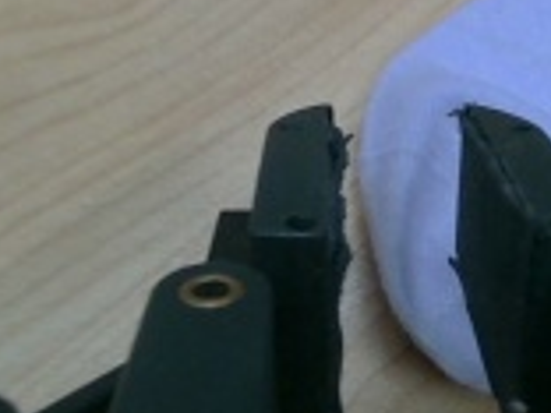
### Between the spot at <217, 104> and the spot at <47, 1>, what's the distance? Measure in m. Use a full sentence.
Between the spot at <217, 104> and the spot at <47, 1>, the distance is 0.041 m.

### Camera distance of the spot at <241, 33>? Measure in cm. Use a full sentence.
The spot at <241, 33> is at a depth of 14.9 cm.

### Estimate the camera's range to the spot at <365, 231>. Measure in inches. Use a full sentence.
From where the picture was taken, the spot at <365, 231> is about 4.7 in away.

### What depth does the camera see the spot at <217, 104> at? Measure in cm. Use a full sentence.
In camera coordinates, the spot at <217, 104> has a depth of 14.1 cm.

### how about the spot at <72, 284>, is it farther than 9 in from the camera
no

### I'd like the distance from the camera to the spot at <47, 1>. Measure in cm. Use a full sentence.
The spot at <47, 1> is at a depth of 15.0 cm.

